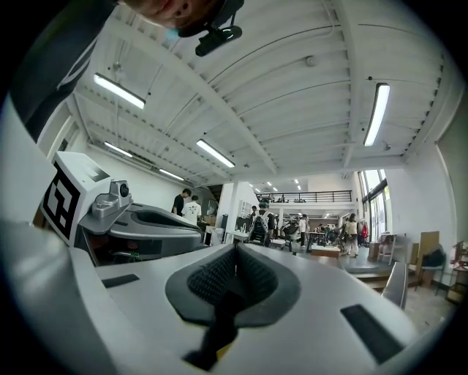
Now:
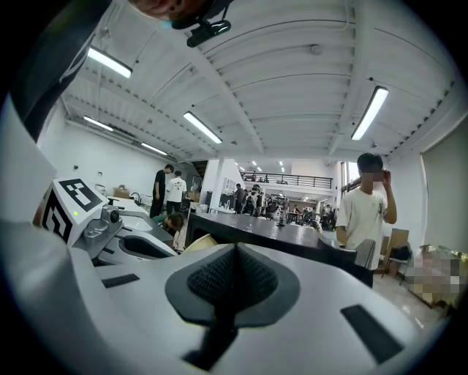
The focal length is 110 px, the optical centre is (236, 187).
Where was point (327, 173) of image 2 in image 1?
[345, 185]
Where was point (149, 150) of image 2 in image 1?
[167, 176]
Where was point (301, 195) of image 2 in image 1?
[321, 213]
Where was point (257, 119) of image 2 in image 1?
[267, 141]
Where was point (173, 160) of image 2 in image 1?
[190, 184]
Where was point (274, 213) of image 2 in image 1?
[294, 235]
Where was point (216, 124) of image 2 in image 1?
[227, 150]
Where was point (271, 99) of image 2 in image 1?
[277, 119]
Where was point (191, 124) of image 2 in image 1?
[205, 151]
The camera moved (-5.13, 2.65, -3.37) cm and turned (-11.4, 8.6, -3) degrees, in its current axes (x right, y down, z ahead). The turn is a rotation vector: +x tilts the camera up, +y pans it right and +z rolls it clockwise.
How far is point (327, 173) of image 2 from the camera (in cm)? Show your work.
In image 1: (345, 185)
Lens distortion: too large to triangulate
Estimated depth: about 416.3 cm
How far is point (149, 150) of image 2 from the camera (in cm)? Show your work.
In image 1: (167, 176)
Lens distortion: too large to triangulate
Estimated depth: about 407.1 cm
